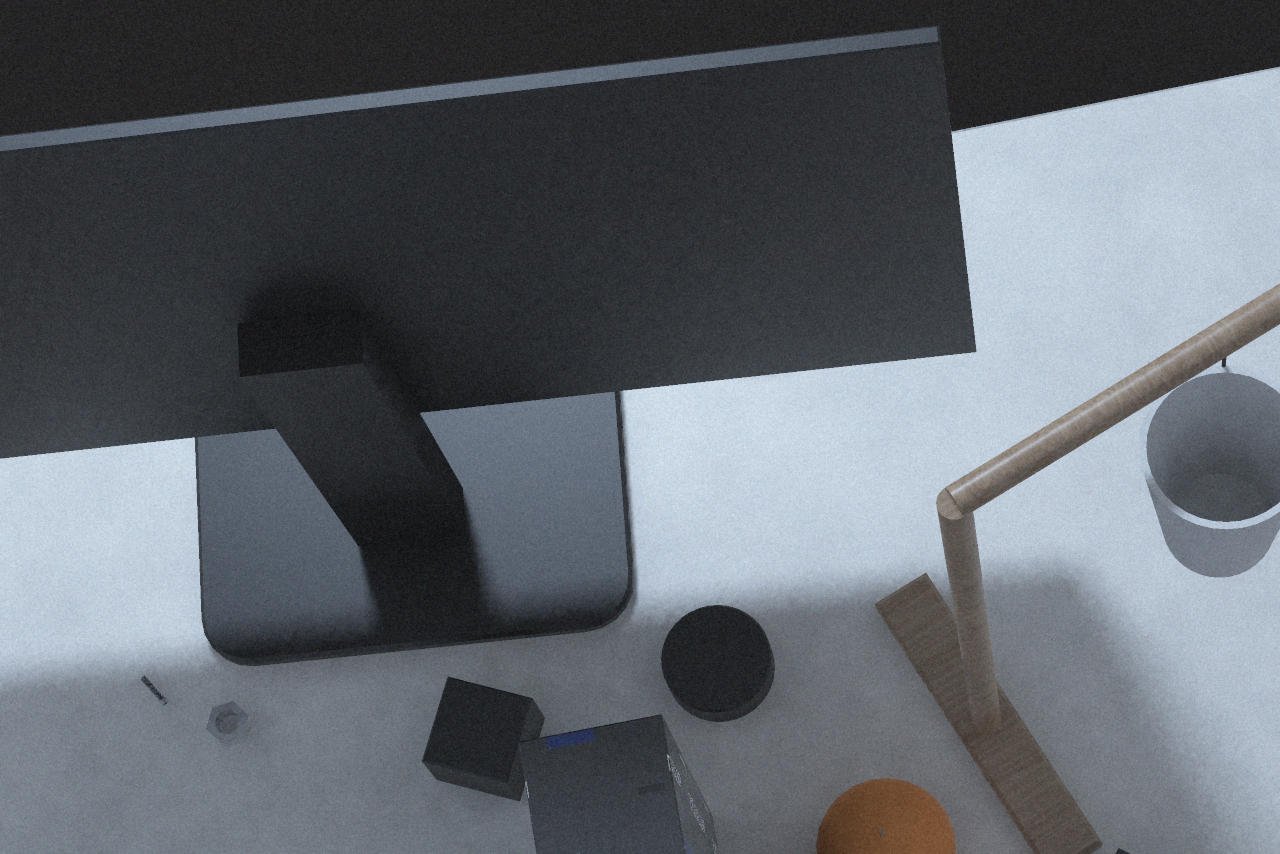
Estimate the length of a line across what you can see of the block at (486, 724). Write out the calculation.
Actual size ≈ 5.1 cm
Opposite edges: (469, 788), (497, 689)
Size in the image = √((497 − 469)² + (788 − 689)²) = 103 px
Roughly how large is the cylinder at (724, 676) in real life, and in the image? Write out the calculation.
Actual size ≈ 5.8 cm
Opposite edges: (692, 611), (744, 715)
Size in the image = √((744 − 692)² + (715 − 611)²) = 116 px
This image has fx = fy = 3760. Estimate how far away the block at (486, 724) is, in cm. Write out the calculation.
Depth = focal length × actual size / size in the image = 3760 × 5.1 / 103 = 186.2 cm
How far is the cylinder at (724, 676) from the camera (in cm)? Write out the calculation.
Depth = focal length × actual size / size in the image = 3760 × 5.8 / 116 = 188.0 cm
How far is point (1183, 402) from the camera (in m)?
1.532
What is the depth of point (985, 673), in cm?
171.2
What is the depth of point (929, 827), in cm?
177.1
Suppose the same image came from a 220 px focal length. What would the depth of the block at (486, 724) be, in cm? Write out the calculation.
Depth = focal length × actual size / size in the image = 220 × 5.1 / 103 = 10.9 cm
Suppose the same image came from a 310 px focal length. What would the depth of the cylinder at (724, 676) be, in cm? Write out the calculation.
Depth = focal length × actual size / size in the image = 310 × 5.8 / 116 = 15.5 cm
